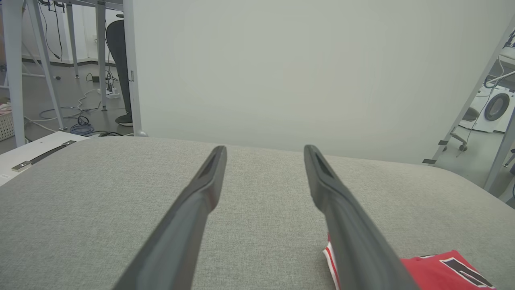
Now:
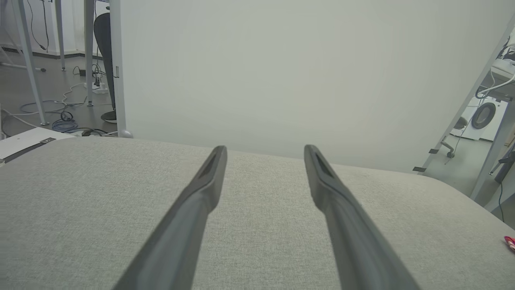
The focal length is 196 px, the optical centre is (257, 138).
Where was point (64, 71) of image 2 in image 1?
[78, 78]
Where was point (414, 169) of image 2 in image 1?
[424, 161]
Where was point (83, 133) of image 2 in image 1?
[100, 136]
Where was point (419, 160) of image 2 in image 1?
[429, 152]
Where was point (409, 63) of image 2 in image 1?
[415, 55]
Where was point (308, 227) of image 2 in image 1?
[318, 212]
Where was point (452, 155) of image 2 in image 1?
[464, 148]
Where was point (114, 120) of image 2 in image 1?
[128, 122]
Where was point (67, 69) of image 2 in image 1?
[81, 76]
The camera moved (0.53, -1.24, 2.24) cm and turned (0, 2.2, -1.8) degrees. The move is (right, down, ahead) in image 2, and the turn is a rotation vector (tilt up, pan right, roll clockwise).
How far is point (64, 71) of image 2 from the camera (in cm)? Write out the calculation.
Match in image 1: (78, 78)
Lens distortion: too large to triangulate
Estimated depth ≈ 195.6 cm
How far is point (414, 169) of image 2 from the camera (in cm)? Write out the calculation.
Match in image 1: (424, 161)
Lens distortion: small
Corrected for the turn = (424, 161) rotated by (0, -2.2, 1.8) degrees = (411, 165)
Parallax in y = 165 - 169 = -4 px, too small to triangulate
Estimated depth ≈ 82.5 cm
